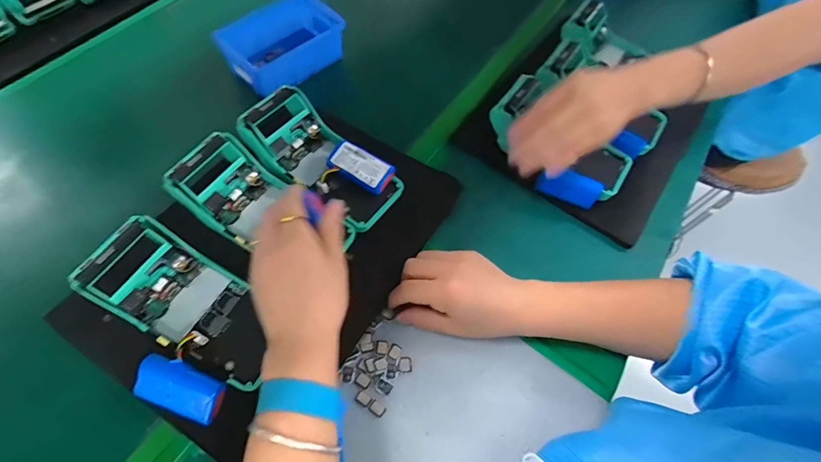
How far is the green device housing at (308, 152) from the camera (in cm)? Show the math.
Edges: (256, 104), (381, 216)
Actual size ≈ 17.5 cm
Size in the image = √((381 − 256)² + (216 − 104)²) = 168 px
Focal length ≈ 390 px
Depth = focal length × actual size / size in the image = 390 × 17.5 / 168 = 40.6 cm
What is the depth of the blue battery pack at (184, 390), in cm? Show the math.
Edges: (138, 369), (220, 405)
Actual size ≈ 7.2 cm
Size in the image = √((220 − 138)² + (405 − 369)²) = 90 px
Depth = focal length × actual size / size in the image = 390 × 7.2 / 90 = 31.2 cm
